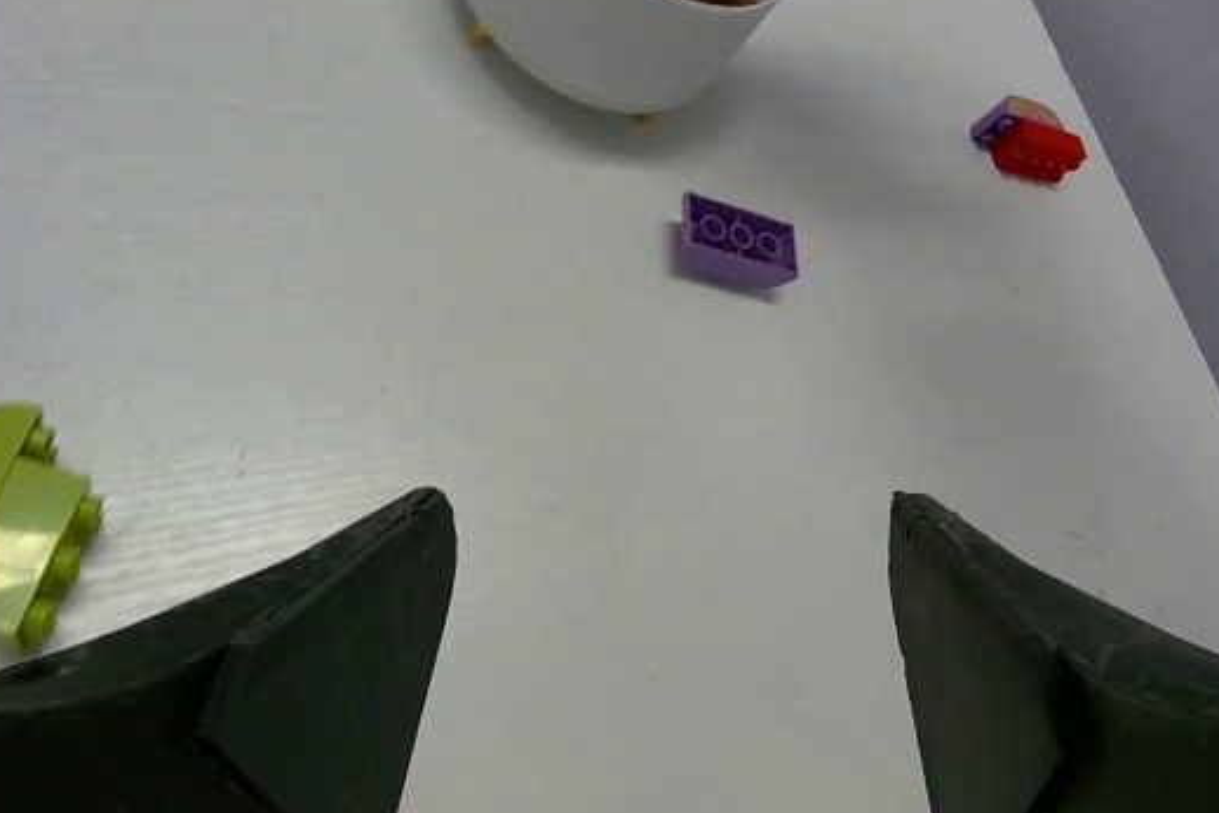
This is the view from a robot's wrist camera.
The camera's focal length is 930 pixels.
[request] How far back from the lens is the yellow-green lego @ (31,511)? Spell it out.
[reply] Twenty-five centimetres
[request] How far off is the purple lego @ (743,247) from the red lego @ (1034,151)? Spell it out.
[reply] Twenty-nine centimetres
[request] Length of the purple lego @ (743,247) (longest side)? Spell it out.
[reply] Six centimetres
